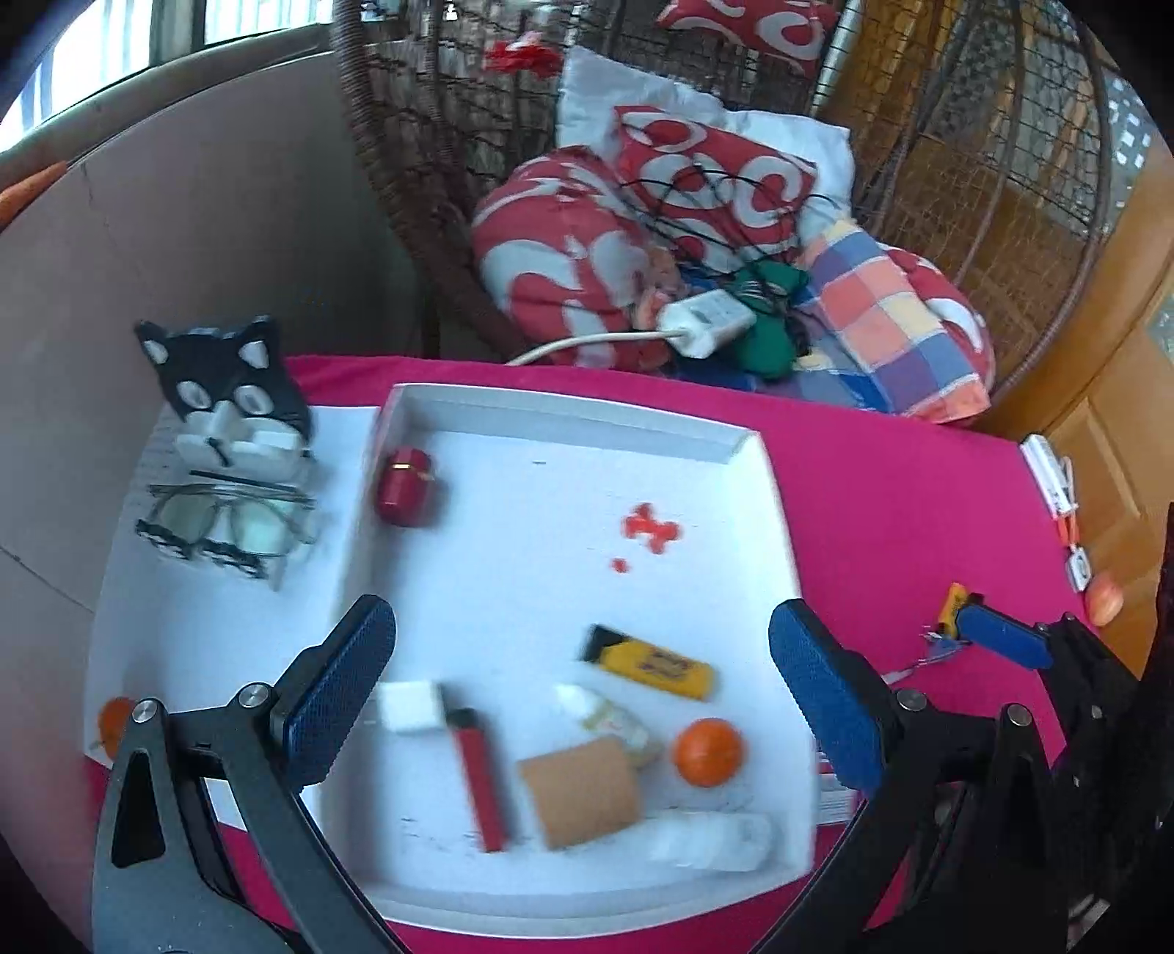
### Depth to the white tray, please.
The white tray appears at a camera distance of 31 centimeters.

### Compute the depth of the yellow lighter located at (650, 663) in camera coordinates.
The yellow lighter located at (650, 663) lies at roughly 24 centimeters from the camera.

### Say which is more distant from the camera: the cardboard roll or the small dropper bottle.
Between the cardboard roll and the small dropper bottle, the object deeper in the scene is the small dropper bottle.

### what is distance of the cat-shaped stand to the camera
In this image, the depth of the cat-shaped stand is roughly 21 centimeters.

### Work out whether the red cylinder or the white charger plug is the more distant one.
Of the red cylinder and the white charger plug, the camera is farther from the red cylinder.

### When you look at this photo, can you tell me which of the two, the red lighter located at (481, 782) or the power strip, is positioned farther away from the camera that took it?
Measured from the camera, the farther of the red lighter located at (481, 782) and the power strip is the power strip.

